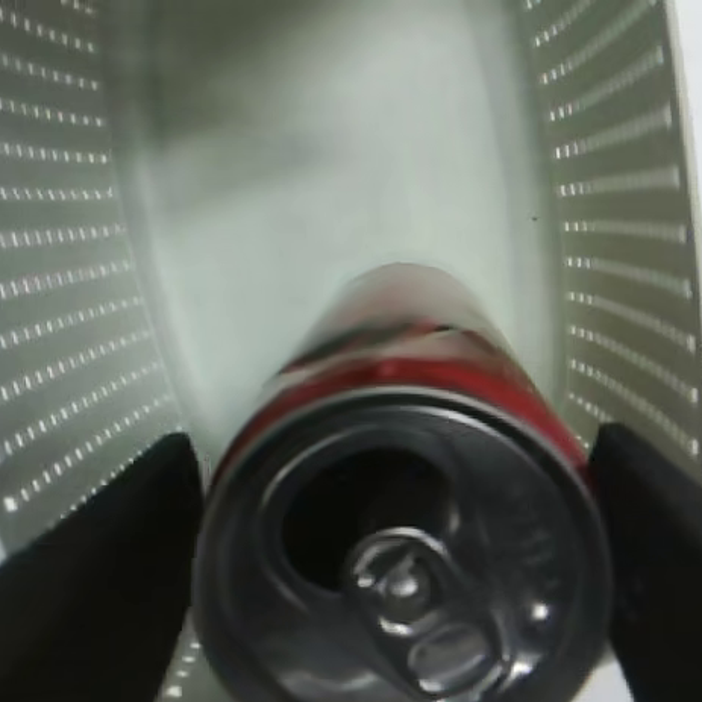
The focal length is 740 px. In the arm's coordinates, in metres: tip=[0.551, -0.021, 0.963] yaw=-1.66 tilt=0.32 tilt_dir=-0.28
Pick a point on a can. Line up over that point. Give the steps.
Can: pixel (402, 564)
Where the gripper would land: (396, 492)
Gap right in the image ≈ -0.001 m
Gap up in the image ≈ 0.000 m
Image right, in the arm's axes = (cos(yaw), sin(yaw)) = (cos(-1.66), sin(-1.66)) = (-0.089, -0.996)
Image up, in the arm's axes = (-sin(yaw), cos(yaw)) = (0.996, -0.089)
Move = gap right × image right + gap up × image up = -0.001 × (-0.089, -0.996) + 0.000 × (0.996, -0.089) = (0.000, 0.001) m
Goal = tip + move = (0.551, -0.021) + (0.000, 0.001) = (0.551, -0.020) m
Distance to move = √(0.000² + 0.001²) = 0.001 m
Lined up to begin with (within 0.02 m)? 0.001 < 0.02, so yes
